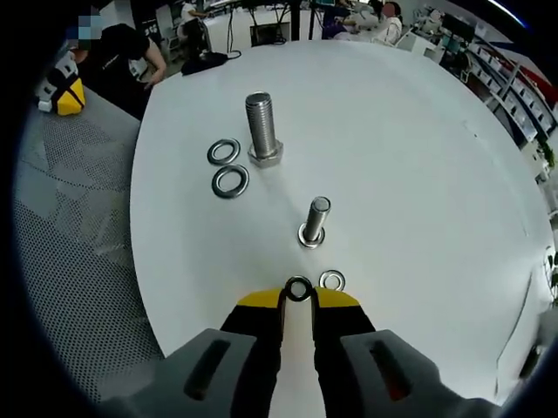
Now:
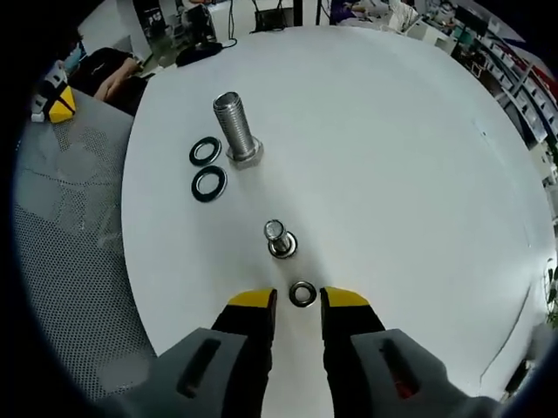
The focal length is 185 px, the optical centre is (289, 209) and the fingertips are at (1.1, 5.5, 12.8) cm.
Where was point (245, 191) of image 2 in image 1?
[267, 188]
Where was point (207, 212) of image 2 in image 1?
[228, 209]
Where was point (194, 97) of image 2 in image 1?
[205, 102]
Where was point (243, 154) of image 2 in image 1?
[266, 153]
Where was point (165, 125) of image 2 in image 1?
[176, 127]
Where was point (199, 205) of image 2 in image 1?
[219, 202]
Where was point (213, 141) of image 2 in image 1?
[230, 142]
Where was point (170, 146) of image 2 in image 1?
[181, 149]
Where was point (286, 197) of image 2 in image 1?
[307, 194]
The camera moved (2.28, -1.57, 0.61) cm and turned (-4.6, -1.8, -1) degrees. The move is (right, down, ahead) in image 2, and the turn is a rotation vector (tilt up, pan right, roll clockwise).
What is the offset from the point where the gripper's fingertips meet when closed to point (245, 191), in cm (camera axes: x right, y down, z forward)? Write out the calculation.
Match in image 1: (267, 188)
Lens distortion: small
With the camera's turn undone = (267, 188) rotated by (4.6, 1.8, 1) degrees = (273, 173)
Disparity in x = 273 - 245 = 28 px
Pixels from centre = 273 - 289 = -16 px
Depth = (focal length · move right - pixels from centre · move ahead) / disparity = (185 · 2.28 - (-16) · 0.61) / 28 = (421.8 - (-9.76)) / 28 = 431.56 / 28 = 15.4 cm
Right of the camera = (x - centre x) · depth / focal length = (245 - 289) · 15.4 / 185 = -3.7 cm
Down from the camera = (y - centre y) · depth / focal length = (191 - 209) · 15.4 / 185 = -1.5 cm
Offset = (right, down, depth) - fingertips = (-3.7, -1.5, 15.4) - (1.1, 5.5, 12.8) = (-4.8, -7.0, 2.6) cm
If I closed now, would that point be between the fingertips? no
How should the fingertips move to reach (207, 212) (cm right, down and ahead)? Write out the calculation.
Match in image 1: (228, 209)
Lens distortion: too large to triangulate
Estimated depth ≈ 14.4 cm
Right of the camera ≈ -6.8 cm
Down from the camera ≈ 0.2 cm
Offset = (right, down, depth) - fingertips = (-6.8, 0.2, 14.4) - (1.1, 5.5, 12.8) = (-7.9, -5.3, 1.6) cm
If I closed now, would that point be between the fingertips? no
